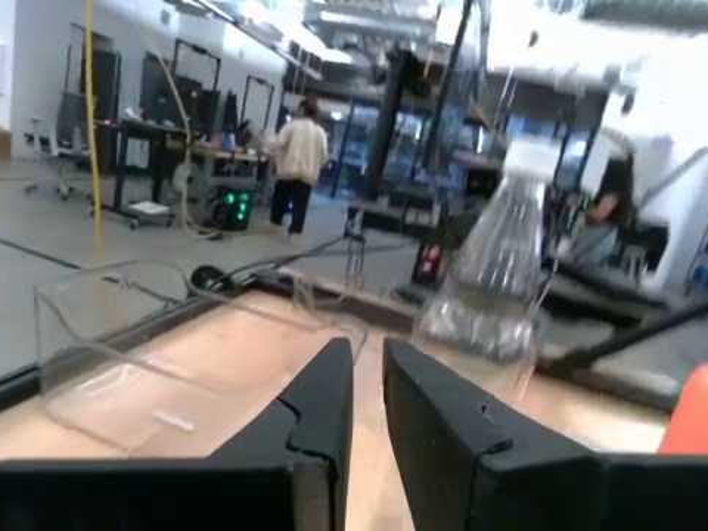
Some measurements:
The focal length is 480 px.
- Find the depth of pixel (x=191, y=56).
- 5.20 m
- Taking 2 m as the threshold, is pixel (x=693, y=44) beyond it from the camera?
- Yes
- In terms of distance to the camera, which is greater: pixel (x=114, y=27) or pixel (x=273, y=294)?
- Pixel (x=114, y=27)
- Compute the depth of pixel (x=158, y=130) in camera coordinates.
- 4.59 m
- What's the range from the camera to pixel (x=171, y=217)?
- 4.79 m
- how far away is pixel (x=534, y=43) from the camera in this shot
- 4.70 m
